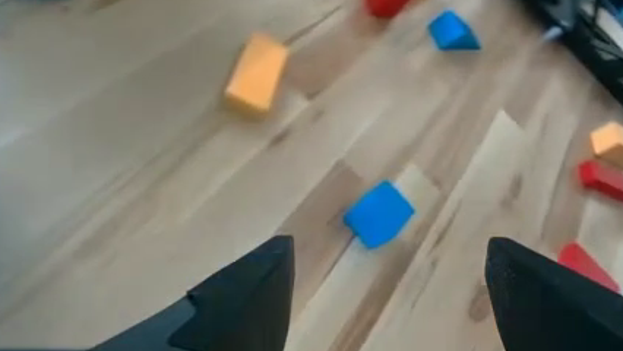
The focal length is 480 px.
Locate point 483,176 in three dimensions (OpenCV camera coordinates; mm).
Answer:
(152, 1, 406)

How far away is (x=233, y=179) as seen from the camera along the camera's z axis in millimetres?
304

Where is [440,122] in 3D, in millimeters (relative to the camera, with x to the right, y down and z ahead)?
(115, -47, 411)

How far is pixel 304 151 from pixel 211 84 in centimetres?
7.7

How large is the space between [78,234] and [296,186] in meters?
0.131

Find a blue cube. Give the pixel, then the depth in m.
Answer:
(379, 215), 0.311 m

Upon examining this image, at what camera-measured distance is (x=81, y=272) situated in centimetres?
24.8

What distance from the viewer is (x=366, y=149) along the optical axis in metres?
0.361

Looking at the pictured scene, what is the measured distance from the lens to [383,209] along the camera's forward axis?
1.020ft

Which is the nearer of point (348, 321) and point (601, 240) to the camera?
point (348, 321)

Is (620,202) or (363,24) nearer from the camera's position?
(363,24)

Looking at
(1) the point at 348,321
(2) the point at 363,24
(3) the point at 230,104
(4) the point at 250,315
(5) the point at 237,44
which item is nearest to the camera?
(4) the point at 250,315

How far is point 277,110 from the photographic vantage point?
34.0cm

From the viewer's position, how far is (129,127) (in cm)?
29.0

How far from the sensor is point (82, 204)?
0.858 feet

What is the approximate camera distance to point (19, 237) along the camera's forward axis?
0.798 feet

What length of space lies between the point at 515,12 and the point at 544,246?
0.994 feet

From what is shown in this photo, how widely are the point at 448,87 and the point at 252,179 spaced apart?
0.226 metres

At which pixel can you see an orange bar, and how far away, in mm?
(256,72), 329 mm
